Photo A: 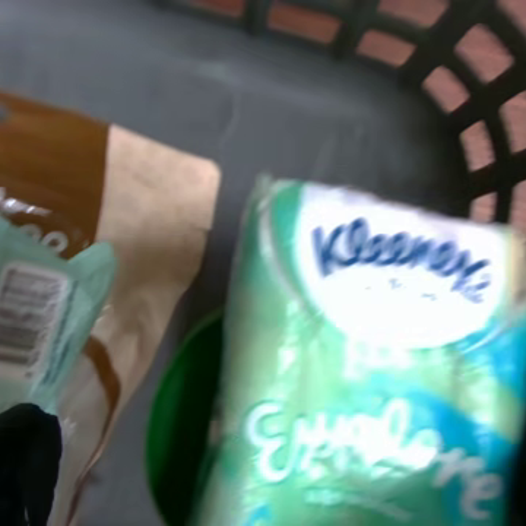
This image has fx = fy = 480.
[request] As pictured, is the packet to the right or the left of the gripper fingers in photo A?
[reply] Right
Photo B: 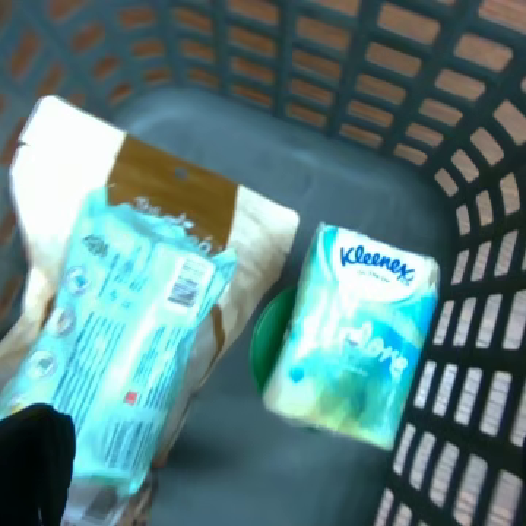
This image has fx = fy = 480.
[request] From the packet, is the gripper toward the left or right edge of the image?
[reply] Right
